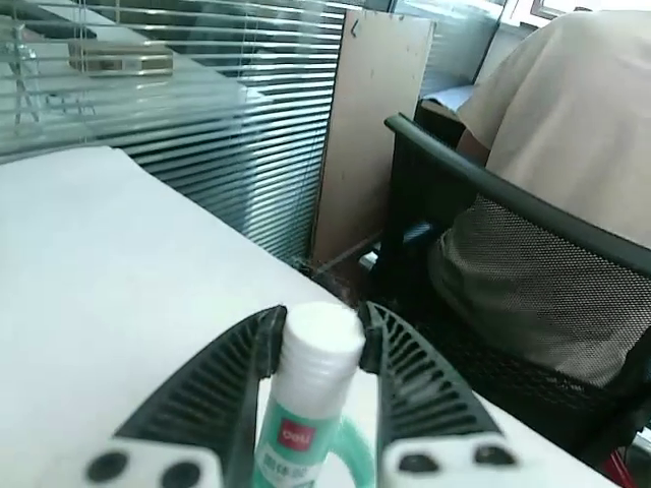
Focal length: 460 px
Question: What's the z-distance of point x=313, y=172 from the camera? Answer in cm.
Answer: The depth is 126.0cm.

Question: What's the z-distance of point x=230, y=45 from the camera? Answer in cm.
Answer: The depth is 88.0cm.

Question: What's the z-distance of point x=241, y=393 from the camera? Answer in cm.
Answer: The depth is 9.3cm.

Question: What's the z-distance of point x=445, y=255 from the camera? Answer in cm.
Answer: The depth is 73.3cm.

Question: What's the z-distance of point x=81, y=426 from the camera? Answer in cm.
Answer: The depth is 35.8cm.

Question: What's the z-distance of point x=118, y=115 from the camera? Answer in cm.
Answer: The depth is 76.2cm.

